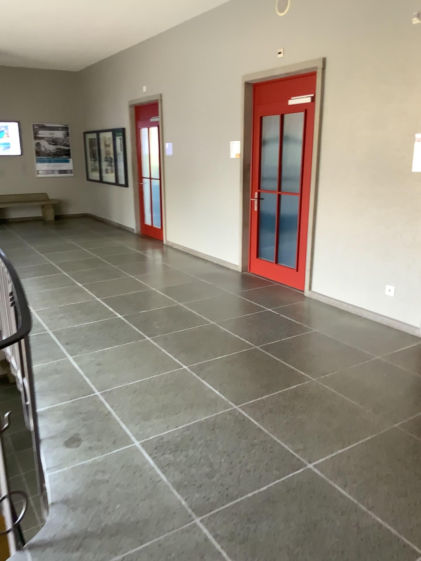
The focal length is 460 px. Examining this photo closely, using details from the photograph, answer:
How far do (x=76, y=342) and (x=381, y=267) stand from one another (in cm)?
285

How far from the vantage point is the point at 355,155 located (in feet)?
14.5

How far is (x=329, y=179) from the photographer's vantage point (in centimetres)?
475

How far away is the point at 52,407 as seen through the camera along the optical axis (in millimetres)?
2986

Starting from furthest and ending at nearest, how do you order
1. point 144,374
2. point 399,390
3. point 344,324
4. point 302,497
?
point 344,324 > point 144,374 > point 399,390 > point 302,497

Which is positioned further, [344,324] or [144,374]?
[344,324]

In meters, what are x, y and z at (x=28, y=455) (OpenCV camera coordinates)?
(-0.79, 0.80, 2.04)

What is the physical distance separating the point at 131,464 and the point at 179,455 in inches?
10.3

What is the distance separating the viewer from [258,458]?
2514mm

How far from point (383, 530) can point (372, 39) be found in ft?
12.6

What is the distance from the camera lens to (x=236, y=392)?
3191 mm

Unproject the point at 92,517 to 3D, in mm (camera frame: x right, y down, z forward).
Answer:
(-531, 1097, 2098)

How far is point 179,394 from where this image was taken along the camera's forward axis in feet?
10.4

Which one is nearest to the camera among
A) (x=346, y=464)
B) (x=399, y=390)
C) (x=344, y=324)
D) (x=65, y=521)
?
(x=65, y=521)

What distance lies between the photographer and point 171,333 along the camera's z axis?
4.22 metres

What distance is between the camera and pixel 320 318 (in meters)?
4.55

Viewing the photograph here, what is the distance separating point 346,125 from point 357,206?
783 millimetres

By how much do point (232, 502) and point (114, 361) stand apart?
68.6 inches

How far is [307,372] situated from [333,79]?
113 inches

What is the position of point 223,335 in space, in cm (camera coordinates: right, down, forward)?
(13, 55, 416)

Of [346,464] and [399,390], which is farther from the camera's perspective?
[399,390]

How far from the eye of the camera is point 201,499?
221cm

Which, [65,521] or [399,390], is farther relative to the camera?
[399,390]
